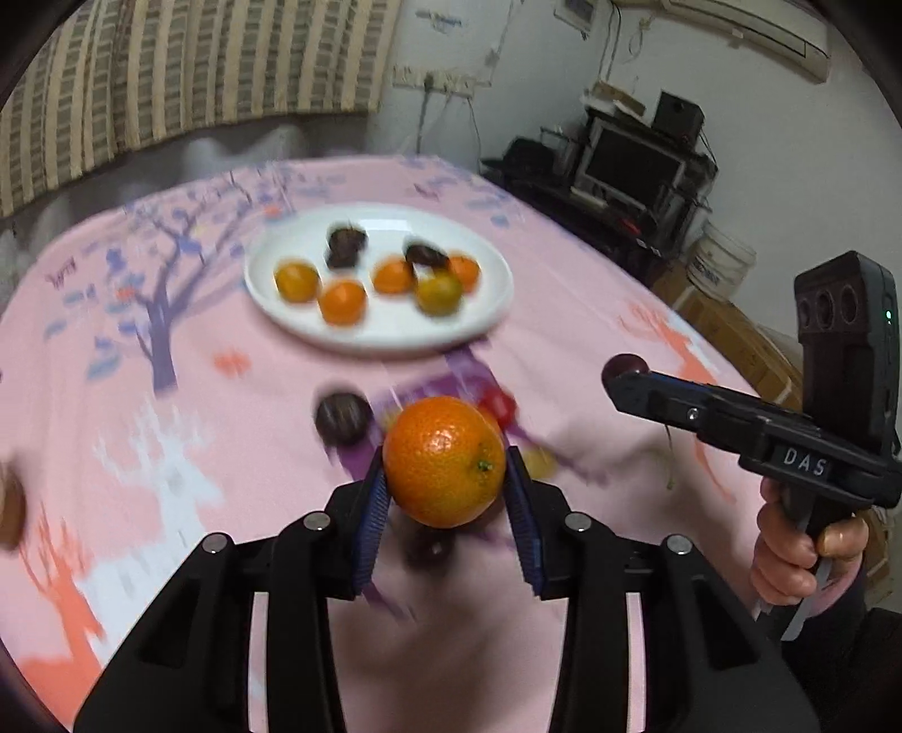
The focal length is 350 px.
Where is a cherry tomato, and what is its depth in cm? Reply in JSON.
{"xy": [496, 400], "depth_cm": 22.2}
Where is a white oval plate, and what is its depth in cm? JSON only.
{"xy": [393, 324], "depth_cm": 28.5}
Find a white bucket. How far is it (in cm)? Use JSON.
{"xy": [721, 260], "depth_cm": 93.6}
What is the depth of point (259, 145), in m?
0.773
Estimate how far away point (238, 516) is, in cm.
15.8
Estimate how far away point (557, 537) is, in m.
0.074
